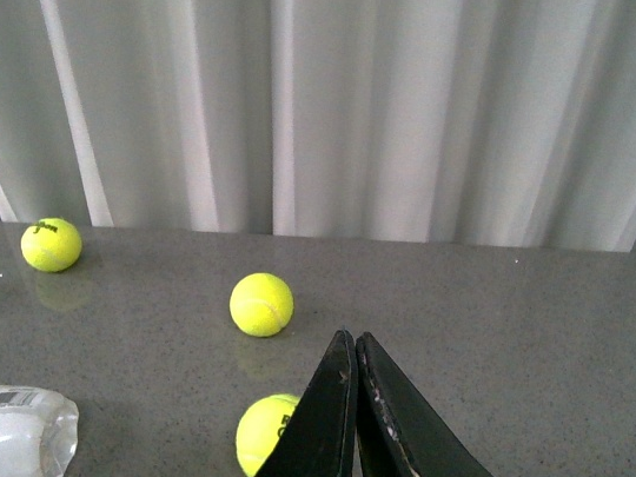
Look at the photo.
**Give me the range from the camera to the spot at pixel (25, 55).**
The spot at pixel (25, 55) is at a depth of 60.7 centimetres.

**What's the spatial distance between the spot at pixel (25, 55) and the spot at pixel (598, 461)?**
Going straight from the spot at pixel (25, 55) to the spot at pixel (598, 461) covers 79.0 centimetres.

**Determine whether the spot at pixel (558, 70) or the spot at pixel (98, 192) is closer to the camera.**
The nearer to the camera, of the spot at pixel (558, 70) and the spot at pixel (98, 192), is the spot at pixel (558, 70).

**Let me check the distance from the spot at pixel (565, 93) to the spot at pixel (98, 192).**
The estimated distance from the spot at pixel (98, 192) to the spot at pixel (565, 93) is 65.0 centimetres.

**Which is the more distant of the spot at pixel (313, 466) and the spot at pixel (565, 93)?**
Between the spot at pixel (313, 466) and the spot at pixel (565, 93), the one lying at greater depth is the spot at pixel (565, 93).

